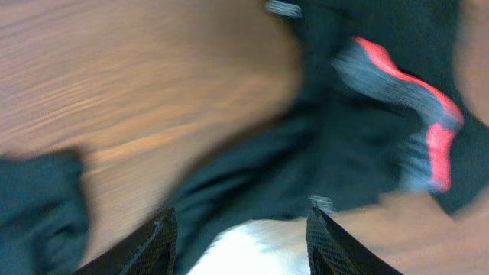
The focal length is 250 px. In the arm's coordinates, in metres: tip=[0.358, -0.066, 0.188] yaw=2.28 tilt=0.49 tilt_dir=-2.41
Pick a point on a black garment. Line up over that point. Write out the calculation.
Black garment: at (43, 210)
Where the gripper would land: (245, 176)
Gap right in the picture ≈ -0.239 m
Gap up in the picture ≈ -0.042 m
Picture right, in the arm's axes = (cos(yaw), sin(yaw)) = (cos(2.28), sin(2.28)) = (-0.651, 0.759)
Picture up, in the arm's axes = (-sin(yaw), cos(yaw)) = (-0.759, -0.651)
Move = gap right · picture right + gap up · picture up = -0.239 · (-0.651, 0.759) + (-0.042) · (-0.759, -0.651) = (0.187, -0.154) m
Target = tip + move = (0.358, -0.066) + (0.187, -0.154) = (0.545, -0.220) m
Length of the move = √(0.187² + (-0.154)²) = 0.242 m
Already lined up (within 0.02 m)? 0.242 ≥ 0.02, so no
